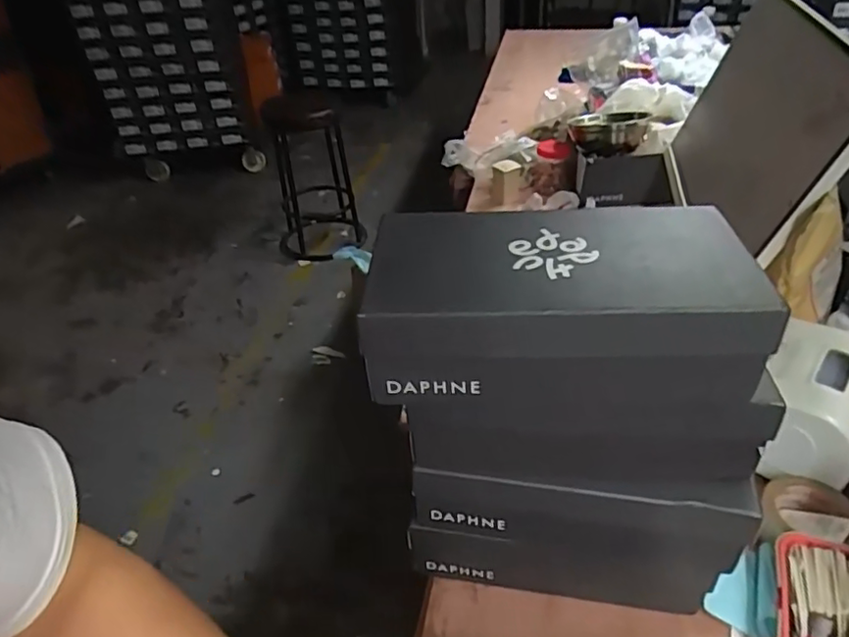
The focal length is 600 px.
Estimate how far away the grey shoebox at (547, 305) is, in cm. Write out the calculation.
Opposite edges: (358, 316), (787, 308)
Actual span: about 35.7 cm
Span in the image = sqrt((787 - 358)^2 + (316 - 308)^2) = 429 px
Depth = focal length * actual span / span in the image = 600 * 35.7 / 429 = 49.9 cm
